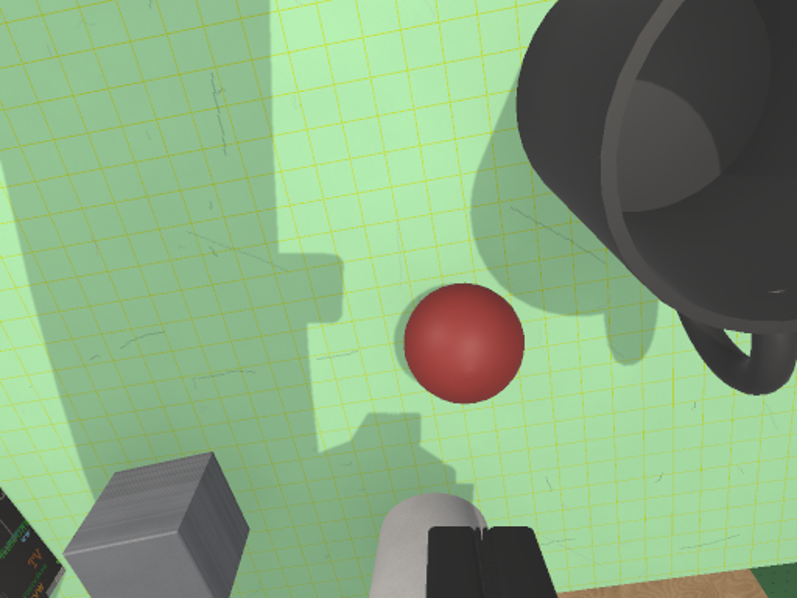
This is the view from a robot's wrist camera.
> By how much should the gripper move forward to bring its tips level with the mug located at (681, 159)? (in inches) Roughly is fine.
About 4 in
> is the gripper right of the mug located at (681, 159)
Nope
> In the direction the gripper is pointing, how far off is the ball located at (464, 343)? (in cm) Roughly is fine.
About 7 cm
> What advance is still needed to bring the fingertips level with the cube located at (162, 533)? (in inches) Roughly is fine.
About 3 in
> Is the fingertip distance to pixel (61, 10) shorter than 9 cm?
Nope
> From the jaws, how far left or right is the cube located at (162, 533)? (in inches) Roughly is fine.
4 in left
